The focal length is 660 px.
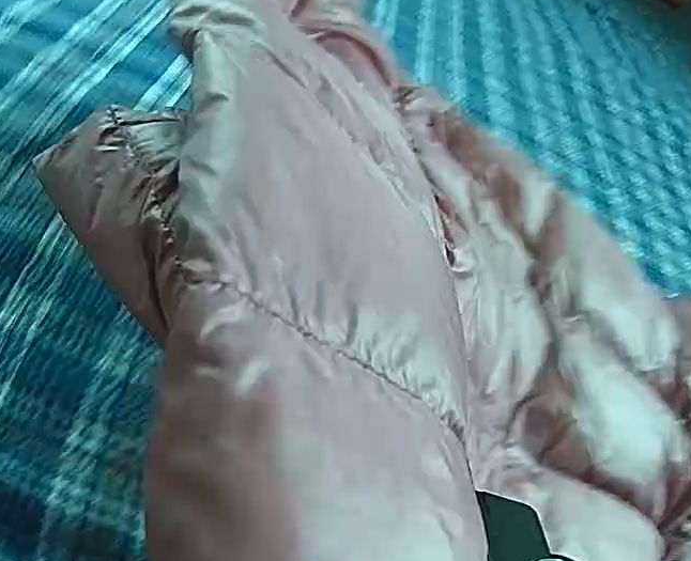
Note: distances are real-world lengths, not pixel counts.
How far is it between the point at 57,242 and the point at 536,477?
0.199 m

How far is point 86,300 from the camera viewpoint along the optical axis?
22.1cm

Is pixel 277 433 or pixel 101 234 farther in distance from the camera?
pixel 101 234

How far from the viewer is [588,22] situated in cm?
77.3

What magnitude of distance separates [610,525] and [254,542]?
20.3 cm

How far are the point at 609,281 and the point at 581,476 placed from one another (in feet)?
0.308

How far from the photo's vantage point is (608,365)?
0.854ft

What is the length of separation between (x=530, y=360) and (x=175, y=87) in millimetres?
220

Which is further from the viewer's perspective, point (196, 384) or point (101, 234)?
point (101, 234)

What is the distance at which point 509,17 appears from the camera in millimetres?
638

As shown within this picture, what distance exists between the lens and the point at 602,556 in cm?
21.1

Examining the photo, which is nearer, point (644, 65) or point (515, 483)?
point (515, 483)

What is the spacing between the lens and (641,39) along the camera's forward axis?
844 millimetres

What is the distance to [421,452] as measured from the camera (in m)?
0.082

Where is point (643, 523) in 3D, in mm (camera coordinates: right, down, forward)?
(119, 98, 232)

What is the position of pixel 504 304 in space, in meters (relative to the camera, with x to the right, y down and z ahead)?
(0.064, 0.009, 0.261)

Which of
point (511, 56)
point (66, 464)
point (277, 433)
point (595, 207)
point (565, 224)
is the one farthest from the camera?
point (511, 56)

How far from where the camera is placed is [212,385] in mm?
77

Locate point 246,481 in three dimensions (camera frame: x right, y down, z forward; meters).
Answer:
(-0.011, 0.022, 0.070)

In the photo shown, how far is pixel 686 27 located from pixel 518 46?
0.790 metres

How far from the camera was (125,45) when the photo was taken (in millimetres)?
329

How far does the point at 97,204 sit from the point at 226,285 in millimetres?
61

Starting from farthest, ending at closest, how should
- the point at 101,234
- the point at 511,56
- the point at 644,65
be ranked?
the point at 644,65, the point at 511,56, the point at 101,234
